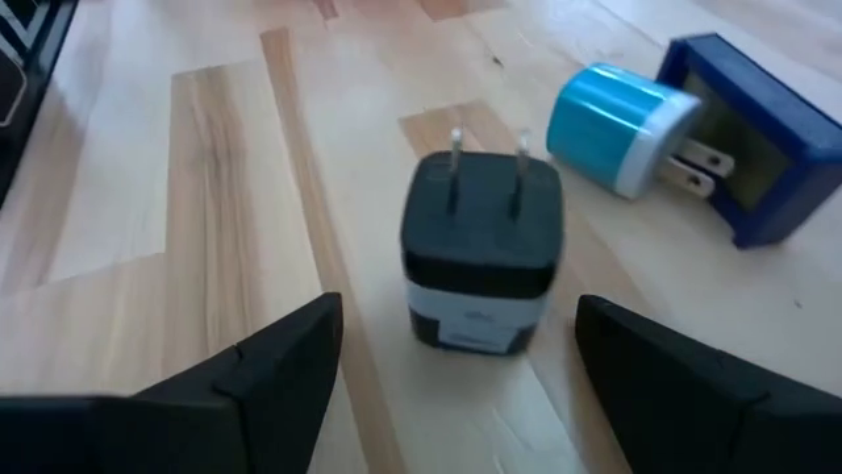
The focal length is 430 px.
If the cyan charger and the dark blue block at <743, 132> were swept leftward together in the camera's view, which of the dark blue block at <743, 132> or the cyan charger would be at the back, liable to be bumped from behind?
The dark blue block.
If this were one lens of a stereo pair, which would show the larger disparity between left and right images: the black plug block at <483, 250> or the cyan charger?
The black plug block.
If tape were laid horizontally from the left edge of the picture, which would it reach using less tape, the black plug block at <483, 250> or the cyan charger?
The black plug block.
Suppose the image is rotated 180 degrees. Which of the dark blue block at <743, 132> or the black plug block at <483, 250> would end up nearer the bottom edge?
The dark blue block.
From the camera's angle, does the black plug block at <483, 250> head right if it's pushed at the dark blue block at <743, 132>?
Yes.
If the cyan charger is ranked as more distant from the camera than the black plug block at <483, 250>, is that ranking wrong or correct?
Correct.
